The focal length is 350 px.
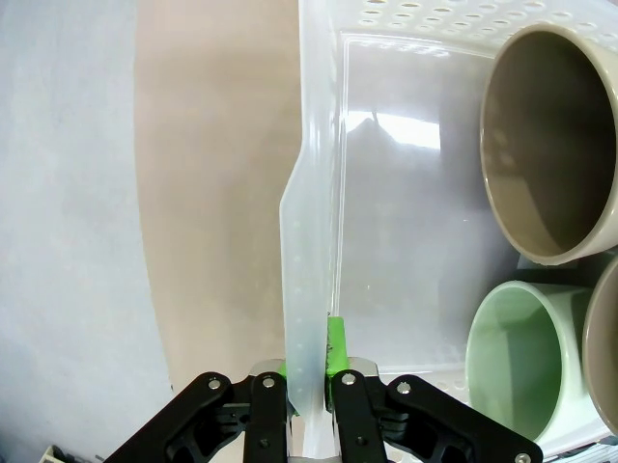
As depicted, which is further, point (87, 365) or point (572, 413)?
point (87, 365)

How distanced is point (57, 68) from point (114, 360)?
46.33 inches

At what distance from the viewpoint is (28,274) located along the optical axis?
1151 millimetres

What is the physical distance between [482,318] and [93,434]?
2274 millimetres

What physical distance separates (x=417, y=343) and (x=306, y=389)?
11.2 cm

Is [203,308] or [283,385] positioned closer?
[283,385]

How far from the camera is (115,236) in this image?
106.6cm

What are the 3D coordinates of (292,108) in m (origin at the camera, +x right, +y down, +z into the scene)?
(-0.007, -0.058, 0.151)

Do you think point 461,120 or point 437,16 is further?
point 461,120

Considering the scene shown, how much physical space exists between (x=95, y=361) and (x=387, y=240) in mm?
1595

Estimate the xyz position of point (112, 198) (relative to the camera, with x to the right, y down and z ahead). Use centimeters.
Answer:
(-64.2, -12.6, 101.9)

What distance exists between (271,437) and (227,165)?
0.12 metres

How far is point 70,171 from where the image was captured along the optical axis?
98.9 centimetres

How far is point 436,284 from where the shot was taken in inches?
7.48

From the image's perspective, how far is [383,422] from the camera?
10.2cm

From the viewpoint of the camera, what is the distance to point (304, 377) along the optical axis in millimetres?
115

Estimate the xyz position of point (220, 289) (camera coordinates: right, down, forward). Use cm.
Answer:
(-4.9, 2.9, 18.8)

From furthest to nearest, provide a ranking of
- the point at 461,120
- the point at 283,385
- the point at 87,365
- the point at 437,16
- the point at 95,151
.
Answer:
the point at 87,365 > the point at 95,151 > the point at 461,120 > the point at 437,16 > the point at 283,385

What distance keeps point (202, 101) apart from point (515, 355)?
218 mm

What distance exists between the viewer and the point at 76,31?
0.82 meters

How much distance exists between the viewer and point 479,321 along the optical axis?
180 millimetres

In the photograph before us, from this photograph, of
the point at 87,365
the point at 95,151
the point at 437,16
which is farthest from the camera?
the point at 87,365

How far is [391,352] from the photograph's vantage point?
0.21 metres
